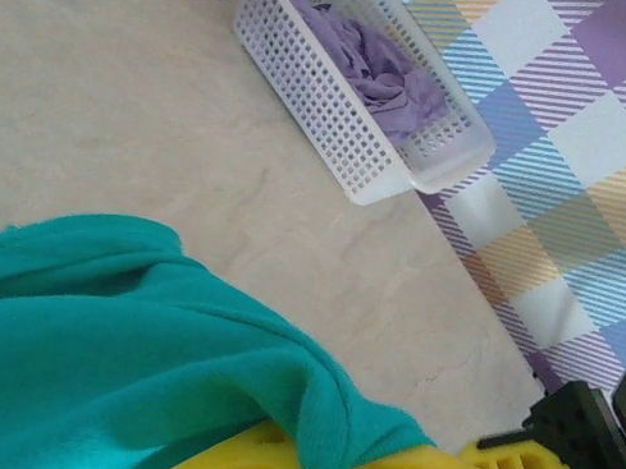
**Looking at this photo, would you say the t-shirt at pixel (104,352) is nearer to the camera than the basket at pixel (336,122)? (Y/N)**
Y

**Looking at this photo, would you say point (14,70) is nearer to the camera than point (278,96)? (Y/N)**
Y

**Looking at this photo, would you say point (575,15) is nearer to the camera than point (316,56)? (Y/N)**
N

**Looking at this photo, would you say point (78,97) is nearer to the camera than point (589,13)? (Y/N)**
Y

